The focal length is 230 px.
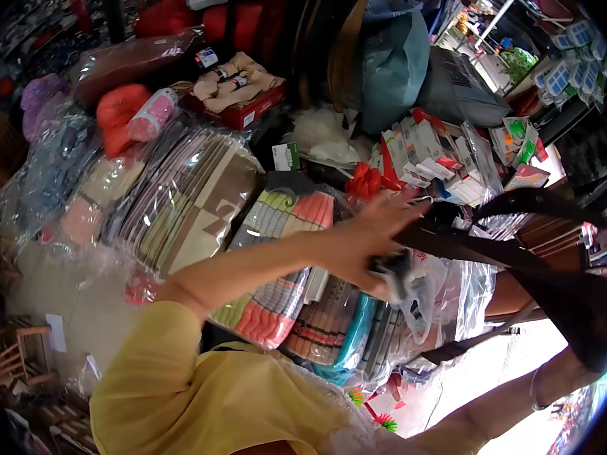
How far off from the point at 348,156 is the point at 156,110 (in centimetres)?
59.9

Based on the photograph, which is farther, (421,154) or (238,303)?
(421,154)

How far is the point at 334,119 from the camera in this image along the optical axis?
809 mm

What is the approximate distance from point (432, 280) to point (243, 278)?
46.4cm

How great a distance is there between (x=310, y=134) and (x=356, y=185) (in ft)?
0.875

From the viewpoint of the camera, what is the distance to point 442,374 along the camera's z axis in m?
0.535

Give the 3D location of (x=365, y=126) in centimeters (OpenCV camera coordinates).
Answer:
(24.6, -39.0, 82.4)

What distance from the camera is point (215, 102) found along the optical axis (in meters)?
0.498

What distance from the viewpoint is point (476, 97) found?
532mm

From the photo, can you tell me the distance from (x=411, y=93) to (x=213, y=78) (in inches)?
22.25

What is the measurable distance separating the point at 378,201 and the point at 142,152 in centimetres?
53.3

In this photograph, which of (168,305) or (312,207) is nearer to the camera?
(168,305)

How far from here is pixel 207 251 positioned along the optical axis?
0.431m

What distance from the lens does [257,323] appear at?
1.307 ft

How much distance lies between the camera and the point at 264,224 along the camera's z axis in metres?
0.474

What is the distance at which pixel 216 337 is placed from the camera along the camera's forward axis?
1.689ft

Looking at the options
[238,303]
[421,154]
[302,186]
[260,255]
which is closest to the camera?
[260,255]

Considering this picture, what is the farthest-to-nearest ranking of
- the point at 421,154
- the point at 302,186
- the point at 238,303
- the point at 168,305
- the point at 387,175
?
the point at 387,175 > the point at 421,154 > the point at 302,186 > the point at 238,303 > the point at 168,305

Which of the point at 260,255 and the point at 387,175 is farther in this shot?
the point at 387,175

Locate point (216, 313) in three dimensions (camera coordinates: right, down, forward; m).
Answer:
(-0.161, 0.162, 0.392)

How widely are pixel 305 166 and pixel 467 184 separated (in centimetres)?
51.1

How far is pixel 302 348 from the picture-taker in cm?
48.2

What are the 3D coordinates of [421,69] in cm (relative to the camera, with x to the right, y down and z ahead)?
(36.1, -46.8, 51.1)
